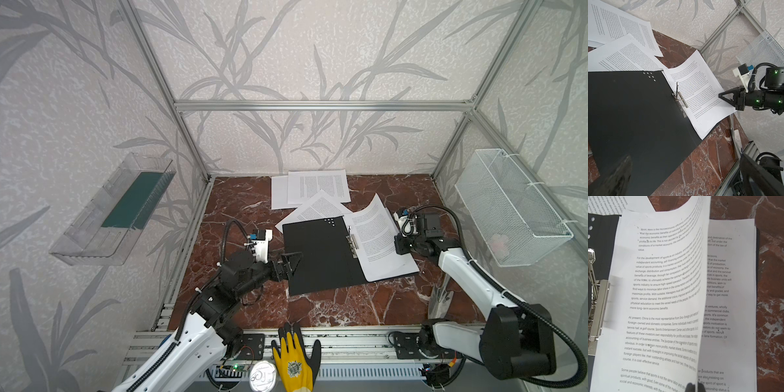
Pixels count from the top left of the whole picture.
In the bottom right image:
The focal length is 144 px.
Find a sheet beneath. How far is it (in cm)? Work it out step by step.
Location: (733, 284)
Edge pixels: (703, 326), (755, 326)
Apparent size = 755 - 703 = 52 px
Real size ≈ 7.2 cm
Distance = focal length × real size / apparent size = 144 × 7.2 / 52 = 19.9 cm
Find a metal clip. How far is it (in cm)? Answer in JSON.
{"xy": [596, 307], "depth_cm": 18.4}
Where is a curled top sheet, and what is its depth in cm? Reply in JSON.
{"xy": [662, 302], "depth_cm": 20.4}
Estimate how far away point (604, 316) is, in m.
0.20
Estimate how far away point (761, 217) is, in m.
0.23
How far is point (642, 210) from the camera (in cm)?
23.7
